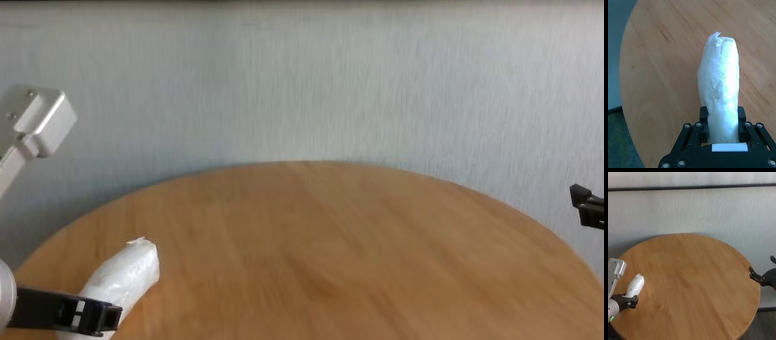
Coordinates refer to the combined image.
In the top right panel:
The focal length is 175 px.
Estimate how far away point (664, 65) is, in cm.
24.0
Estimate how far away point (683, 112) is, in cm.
20.5
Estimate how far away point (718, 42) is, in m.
0.187
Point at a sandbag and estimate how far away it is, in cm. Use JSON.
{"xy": [719, 84], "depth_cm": 16.6}
